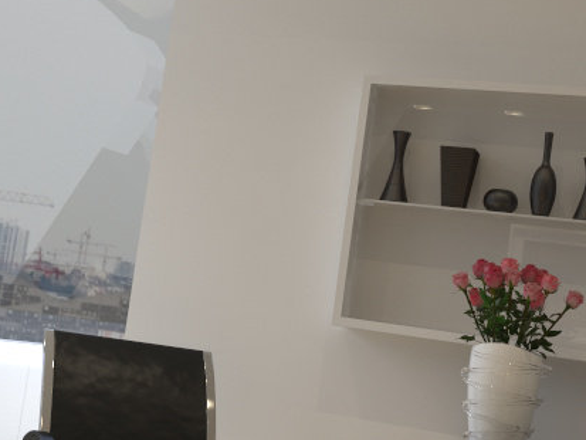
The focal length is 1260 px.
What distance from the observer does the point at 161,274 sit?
16.4 feet

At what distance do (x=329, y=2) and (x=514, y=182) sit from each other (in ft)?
3.48

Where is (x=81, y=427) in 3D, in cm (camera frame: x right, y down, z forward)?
(-71, 70, 424)

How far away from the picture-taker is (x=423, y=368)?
4.63m

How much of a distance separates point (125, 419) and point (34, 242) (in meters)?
4.12

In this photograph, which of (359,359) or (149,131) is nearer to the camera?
(359,359)

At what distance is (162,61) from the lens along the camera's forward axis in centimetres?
859

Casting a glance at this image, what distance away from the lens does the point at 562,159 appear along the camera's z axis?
4.40m

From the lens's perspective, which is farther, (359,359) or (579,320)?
(359,359)

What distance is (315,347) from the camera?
476cm

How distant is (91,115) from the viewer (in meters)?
8.24

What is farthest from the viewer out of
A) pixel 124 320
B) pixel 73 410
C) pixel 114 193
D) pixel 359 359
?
pixel 124 320

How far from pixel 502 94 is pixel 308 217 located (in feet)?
2.86

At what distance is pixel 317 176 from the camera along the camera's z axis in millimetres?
4844

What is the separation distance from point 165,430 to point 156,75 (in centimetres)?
462

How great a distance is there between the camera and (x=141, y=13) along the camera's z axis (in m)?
8.13

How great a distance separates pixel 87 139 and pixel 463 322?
4414mm

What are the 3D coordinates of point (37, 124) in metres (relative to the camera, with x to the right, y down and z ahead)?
(-1.62, -0.61, 7.87)

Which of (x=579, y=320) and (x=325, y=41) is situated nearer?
(x=579, y=320)

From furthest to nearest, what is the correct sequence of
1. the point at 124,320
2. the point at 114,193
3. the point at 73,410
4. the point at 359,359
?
the point at 124,320, the point at 114,193, the point at 359,359, the point at 73,410

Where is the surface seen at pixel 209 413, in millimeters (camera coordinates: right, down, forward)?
(-297, 680, 4455)

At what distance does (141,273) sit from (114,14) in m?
3.38

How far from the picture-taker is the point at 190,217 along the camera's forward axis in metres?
4.99
